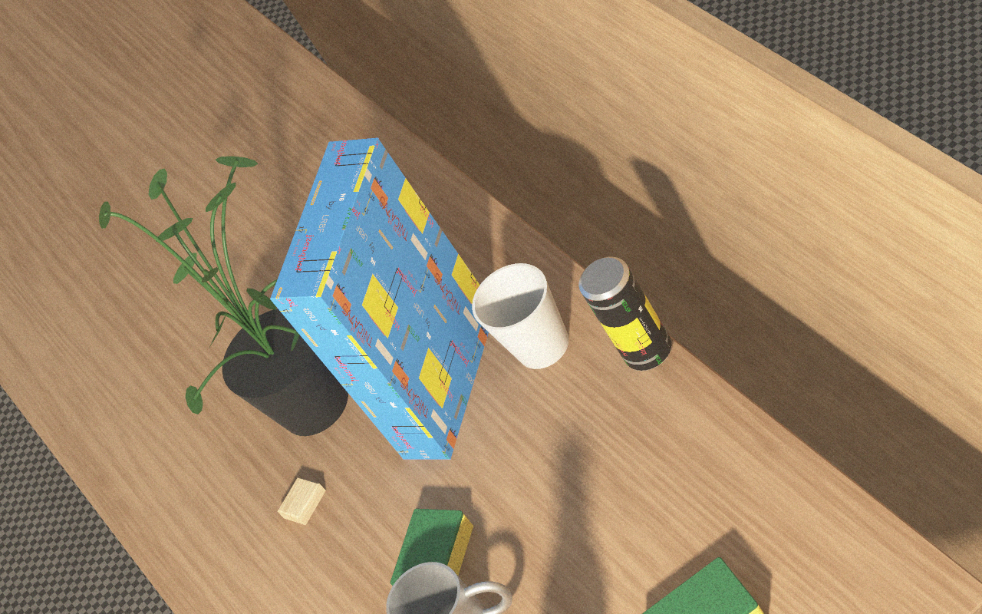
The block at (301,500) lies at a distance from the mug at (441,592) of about 0.23 metres.
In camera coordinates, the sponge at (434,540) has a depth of 1.98 metres.
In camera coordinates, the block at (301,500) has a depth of 2.11 metres.
